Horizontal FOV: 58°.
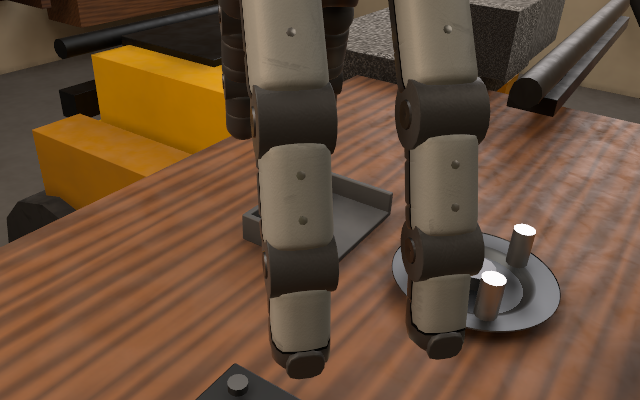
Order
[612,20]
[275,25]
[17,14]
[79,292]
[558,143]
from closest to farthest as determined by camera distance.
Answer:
1. [275,25]
2. [79,292]
3. [558,143]
4. [612,20]
5. [17,14]

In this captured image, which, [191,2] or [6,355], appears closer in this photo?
[6,355]

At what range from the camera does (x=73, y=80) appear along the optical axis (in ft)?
11.966

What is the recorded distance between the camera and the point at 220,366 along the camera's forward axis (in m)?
0.517

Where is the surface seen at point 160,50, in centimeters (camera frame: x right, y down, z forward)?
(-43.7, -41.0, 157.6)

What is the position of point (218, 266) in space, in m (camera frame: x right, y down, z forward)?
(-0.114, 0.075, 0.645)

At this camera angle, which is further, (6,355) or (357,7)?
(357,7)

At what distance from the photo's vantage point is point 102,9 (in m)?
3.695

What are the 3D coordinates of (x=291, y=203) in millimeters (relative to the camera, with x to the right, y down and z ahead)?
(-6, 1, 128)

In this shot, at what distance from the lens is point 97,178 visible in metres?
1.344

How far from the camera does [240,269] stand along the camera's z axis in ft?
2.105

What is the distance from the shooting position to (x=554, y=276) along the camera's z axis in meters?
0.632

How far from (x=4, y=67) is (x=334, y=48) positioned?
13.333 ft

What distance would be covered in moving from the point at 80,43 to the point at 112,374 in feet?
4.341

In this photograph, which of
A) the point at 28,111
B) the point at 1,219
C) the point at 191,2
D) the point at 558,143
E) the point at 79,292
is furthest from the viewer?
the point at 191,2

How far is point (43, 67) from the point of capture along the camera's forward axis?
384.0 centimetres

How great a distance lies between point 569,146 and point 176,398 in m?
0.784

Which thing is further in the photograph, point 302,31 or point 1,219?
point 1,219

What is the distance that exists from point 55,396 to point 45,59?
3.956 meters

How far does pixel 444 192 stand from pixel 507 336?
480 millimetres

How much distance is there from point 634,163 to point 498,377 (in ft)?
1.918

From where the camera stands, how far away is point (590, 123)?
1.081 m

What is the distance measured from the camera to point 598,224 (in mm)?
763
